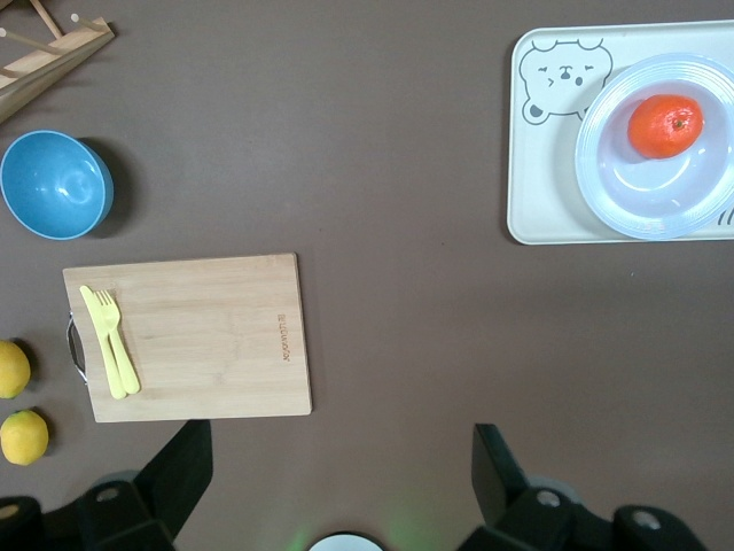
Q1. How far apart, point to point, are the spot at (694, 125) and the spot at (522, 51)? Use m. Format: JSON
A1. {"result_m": 0.219}

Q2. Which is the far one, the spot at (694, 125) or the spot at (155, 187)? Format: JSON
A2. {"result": "spot at (155, 187)"}

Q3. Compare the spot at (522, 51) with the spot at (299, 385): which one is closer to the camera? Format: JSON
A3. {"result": "spot at (522, 51)"}

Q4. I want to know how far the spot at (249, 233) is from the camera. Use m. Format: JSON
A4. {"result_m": 0.612}

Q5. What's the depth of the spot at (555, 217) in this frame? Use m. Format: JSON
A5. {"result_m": 0.591}

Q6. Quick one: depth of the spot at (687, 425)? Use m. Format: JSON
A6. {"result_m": 0.647}

